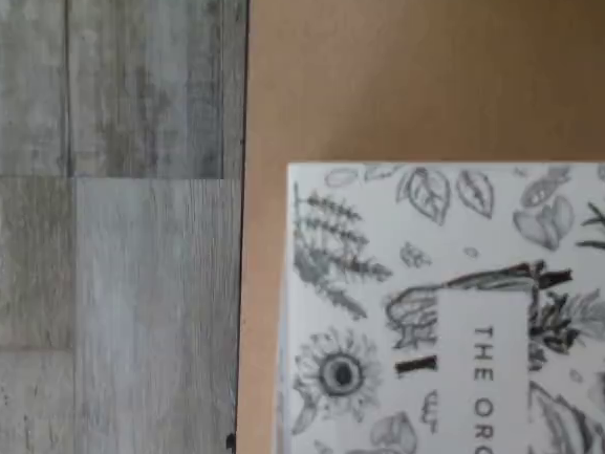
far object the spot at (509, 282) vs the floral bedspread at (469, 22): Not in the image
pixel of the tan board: (373, 65)
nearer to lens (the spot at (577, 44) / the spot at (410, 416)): spot at (410, 416)
